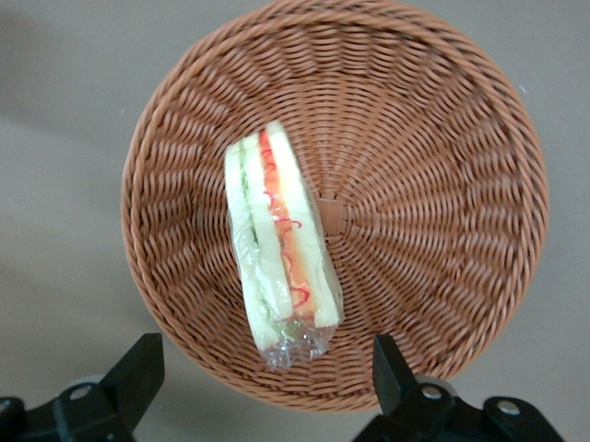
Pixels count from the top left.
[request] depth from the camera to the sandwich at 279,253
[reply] Maybe 20.0 centimetres.
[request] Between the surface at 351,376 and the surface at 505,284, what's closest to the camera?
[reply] The surface at 505,284 is nearer.
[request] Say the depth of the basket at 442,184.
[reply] 27.8 centimetres.
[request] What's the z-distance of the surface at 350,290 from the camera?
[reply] That's 29.9 centimetres.
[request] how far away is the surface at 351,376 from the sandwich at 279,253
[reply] Around 14.9 centimetres.
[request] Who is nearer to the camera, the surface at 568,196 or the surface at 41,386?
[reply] Pretty sure it's the surface at 568,196.
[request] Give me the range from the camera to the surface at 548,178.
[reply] Roughly 28.9 centimetres.
